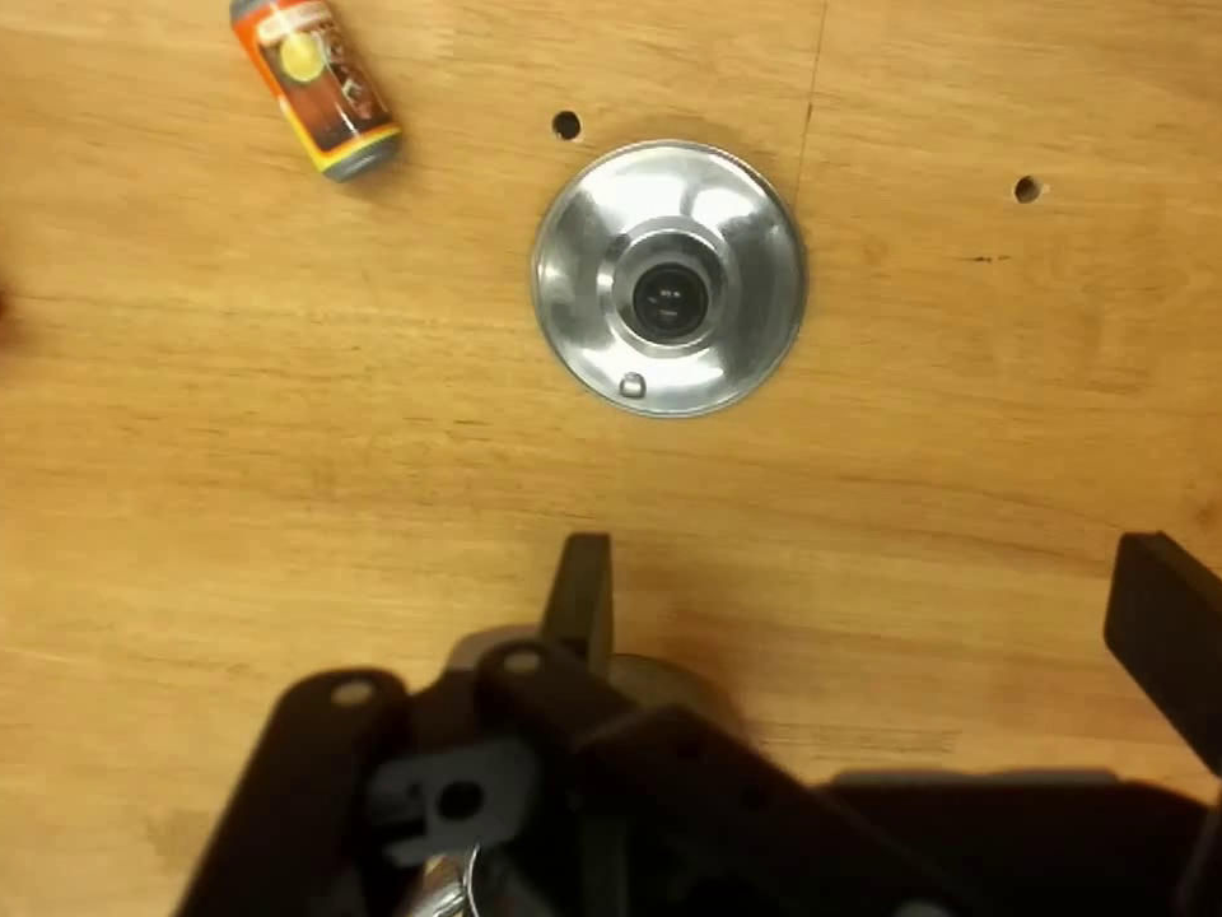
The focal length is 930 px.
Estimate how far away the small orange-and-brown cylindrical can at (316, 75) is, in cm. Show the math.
Actual span ~ 2.7 cm
Endpoints: (278, 98), (356, 52)
Apparent span = sqrt((356 - 278)**2 + (98 - 52)**2) = 91 px
Distance from the camera = focal length * actual span / apparent span = 930 * 2.7 / 91 = 27.6 cm
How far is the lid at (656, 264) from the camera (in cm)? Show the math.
Actual span ~ 9.4 cm
Endpoints: (572, 180), (768, 376)
Apparent span = sqrt((768 - 572)**2 + (376 - 180)**2) = 277 px
Distance from the camera = focal length * actual span / apparent span = 930 * 9.4 / 277 = 31.6 cm
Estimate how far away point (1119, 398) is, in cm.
35.2
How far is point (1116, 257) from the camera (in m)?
0.333
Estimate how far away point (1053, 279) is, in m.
0.336
